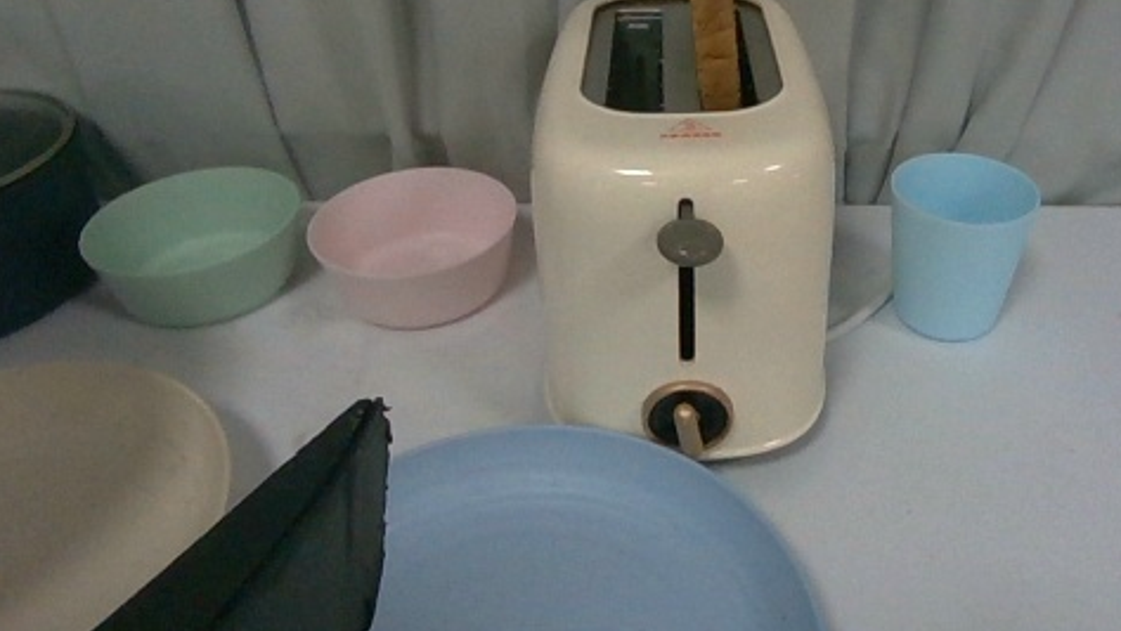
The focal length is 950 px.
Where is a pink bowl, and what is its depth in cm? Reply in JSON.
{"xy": [412, 242], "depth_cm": 59.0}
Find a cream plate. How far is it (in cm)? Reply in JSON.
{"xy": [55, 478], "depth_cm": 42.6}
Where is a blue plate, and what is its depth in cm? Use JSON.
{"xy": [587, 594], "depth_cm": 37.0}
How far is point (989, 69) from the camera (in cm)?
55.9
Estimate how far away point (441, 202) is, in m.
0.59
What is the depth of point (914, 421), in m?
0.46
